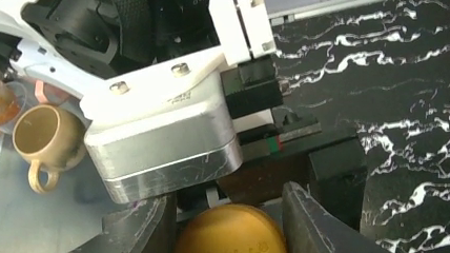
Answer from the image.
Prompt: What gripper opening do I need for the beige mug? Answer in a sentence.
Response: In reality, the beige mug is 10.9 centimetres wide.

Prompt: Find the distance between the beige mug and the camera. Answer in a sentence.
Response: The distance from the camera to the beige mug is 65.2 centimetres.

